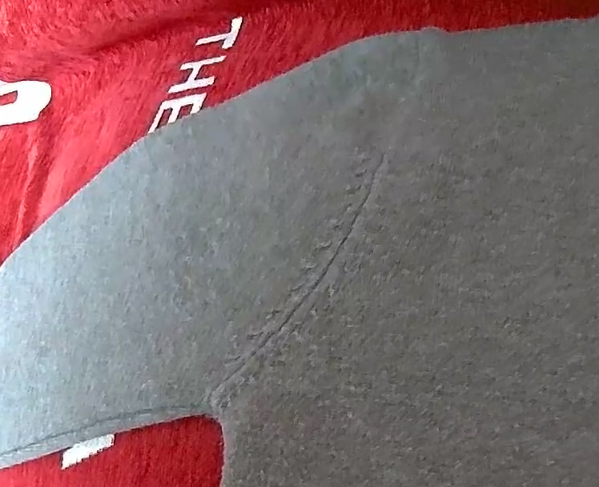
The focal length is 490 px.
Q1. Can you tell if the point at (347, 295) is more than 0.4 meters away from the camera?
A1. No

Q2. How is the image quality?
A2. The image is somewhat soft and grainy, with brighter light on the left side.

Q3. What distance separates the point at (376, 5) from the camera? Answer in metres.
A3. 0.226 meters

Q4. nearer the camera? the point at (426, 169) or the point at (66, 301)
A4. The point at (426, 169)

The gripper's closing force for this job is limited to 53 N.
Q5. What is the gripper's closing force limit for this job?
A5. The closing force limit is 53 N.

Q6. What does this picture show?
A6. It shows a close view of part of a grey long garment piece with a sleeve seam, laid flat on a red fabric with white lettering.

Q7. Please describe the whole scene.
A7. A grey knit garment lies spread out on a fuzzy red fabric, with a curved seam where the sleeve joins the body. The red fabric has white markings on it, including lettering that reads "THE" near the top. The garment fills most of the view, and its edges run past the frame.

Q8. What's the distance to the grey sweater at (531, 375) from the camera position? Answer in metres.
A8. 0.135 meters

